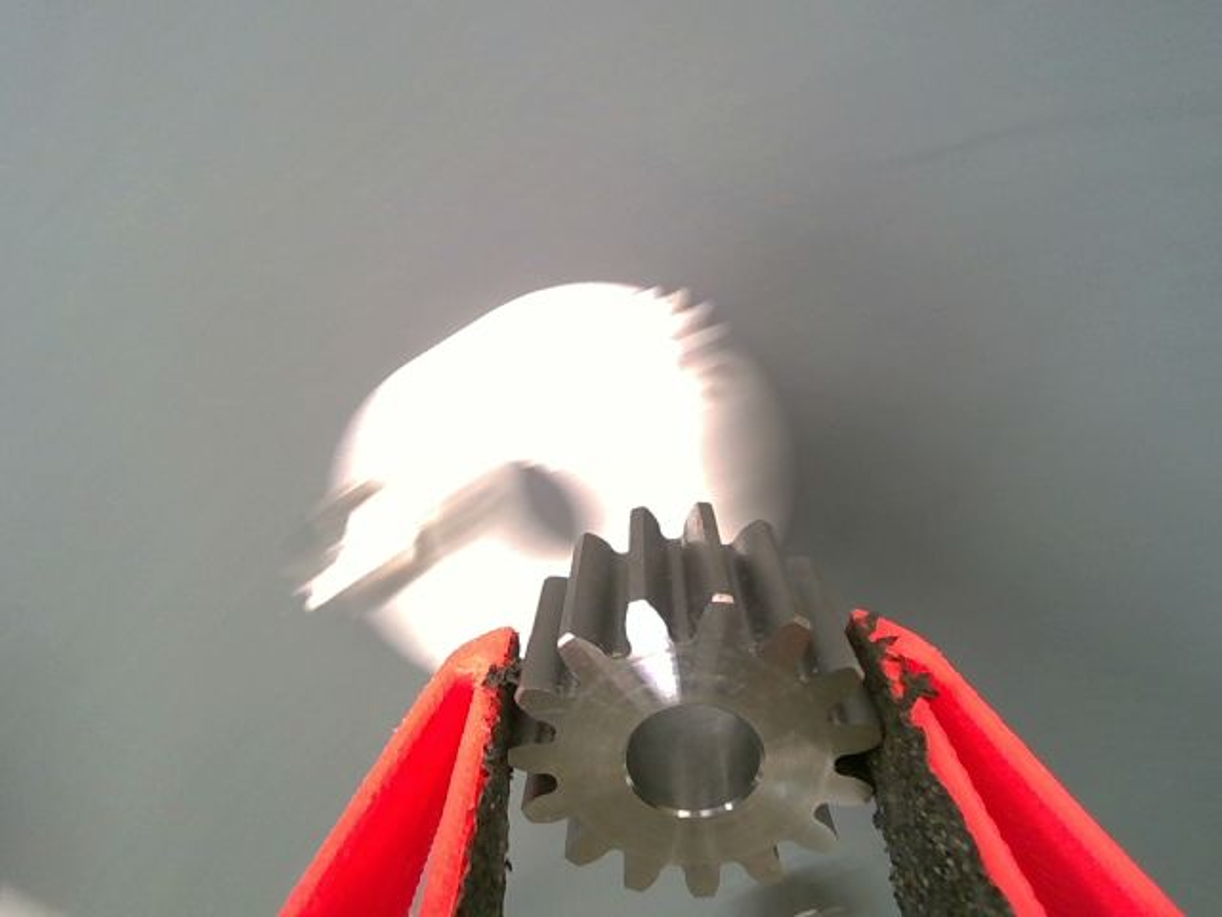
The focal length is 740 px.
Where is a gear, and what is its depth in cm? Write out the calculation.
Location: (692, 738)
Opposite edges: (632, 514), (725, 859)
Apparent size = √((725 − 632)² + (859 − 514)²) = 357 px
Actual size ≈ 4.2 cm
Distance = focal length × actual size ÷ apparent size = 740 × 4.2 ÷ 357 = 8.7 cm
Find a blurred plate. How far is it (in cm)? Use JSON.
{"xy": [564, 469], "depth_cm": 23.7}
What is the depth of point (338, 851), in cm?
6.2
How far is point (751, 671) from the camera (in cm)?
7.6
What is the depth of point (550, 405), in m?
0.235
